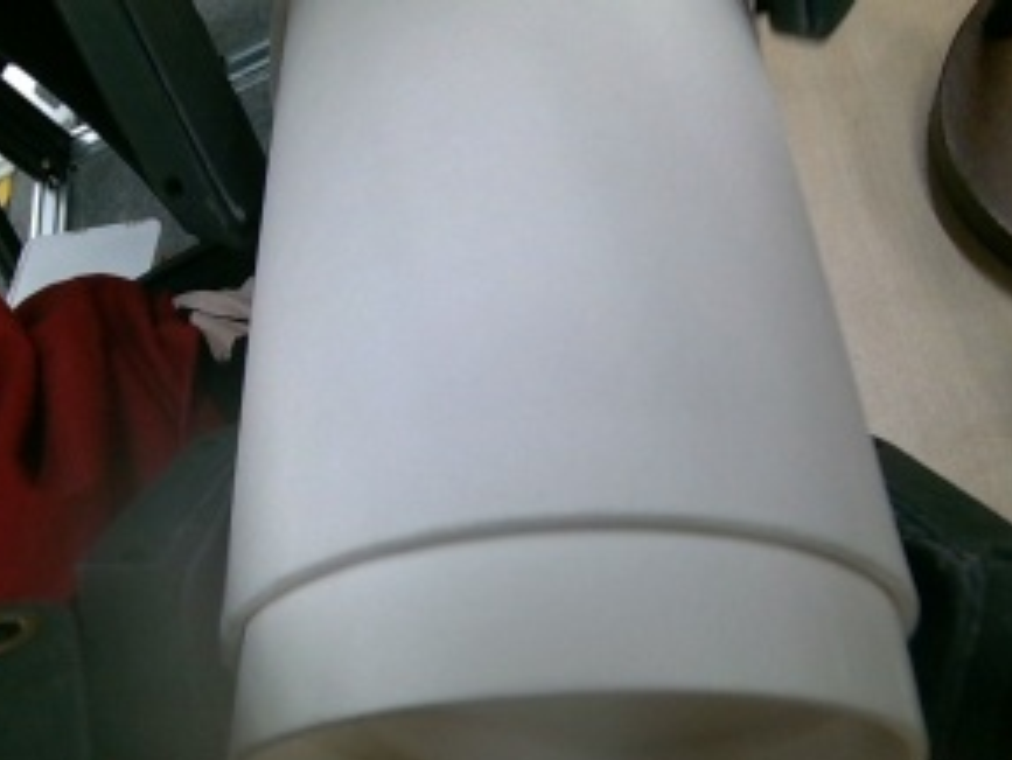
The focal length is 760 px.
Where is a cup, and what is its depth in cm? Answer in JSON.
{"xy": [548, 351], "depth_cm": 5.7}
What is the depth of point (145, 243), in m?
1.076
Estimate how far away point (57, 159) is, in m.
1.482
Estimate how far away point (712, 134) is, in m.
0.069
